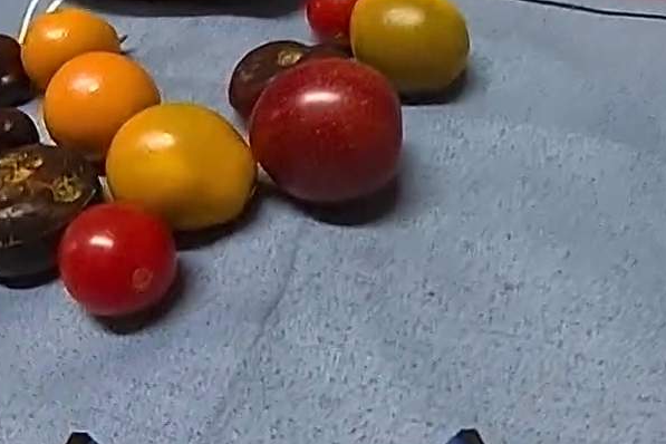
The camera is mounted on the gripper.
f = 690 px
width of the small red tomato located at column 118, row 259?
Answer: About 1.1 inches across.
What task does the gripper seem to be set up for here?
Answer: It seems to be getting ready to pick up or sort small tomatoes from a cloth.
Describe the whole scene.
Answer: Several tomatoes in red, orange, yellow and very dark shades are gathered on a blue-grey cloth, mostly toward the left and top. The right and lower parts of the cloth are largely empty. Two dark tips, likely the gripper's fingers, show at the bottom edge.
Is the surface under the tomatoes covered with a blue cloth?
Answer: Yes, the tomatoes are resting on a blue cloth.
